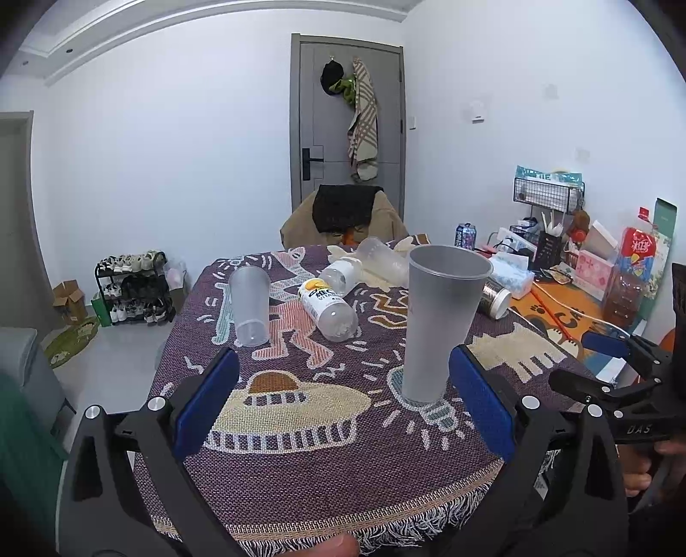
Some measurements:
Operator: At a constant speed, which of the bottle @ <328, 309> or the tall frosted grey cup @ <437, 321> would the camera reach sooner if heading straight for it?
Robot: The tall frosted grey cup
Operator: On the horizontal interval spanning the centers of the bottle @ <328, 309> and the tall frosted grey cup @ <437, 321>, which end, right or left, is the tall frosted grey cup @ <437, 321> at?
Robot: Right
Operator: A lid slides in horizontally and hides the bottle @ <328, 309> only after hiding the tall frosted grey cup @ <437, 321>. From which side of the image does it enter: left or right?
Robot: Right
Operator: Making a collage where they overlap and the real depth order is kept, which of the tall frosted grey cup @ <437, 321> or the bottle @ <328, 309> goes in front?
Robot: The tall frosted grey cup
